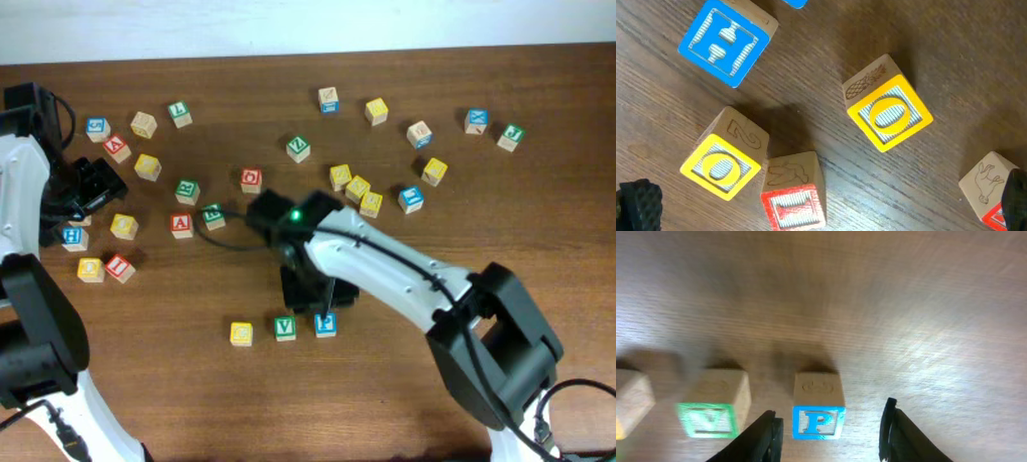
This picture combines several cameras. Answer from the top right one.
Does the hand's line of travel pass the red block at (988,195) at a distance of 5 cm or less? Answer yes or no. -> No.
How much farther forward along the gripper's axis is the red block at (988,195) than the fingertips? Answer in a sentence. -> The fingertips would draw level with the red block at (988,195) after a forward move of 62 mm.
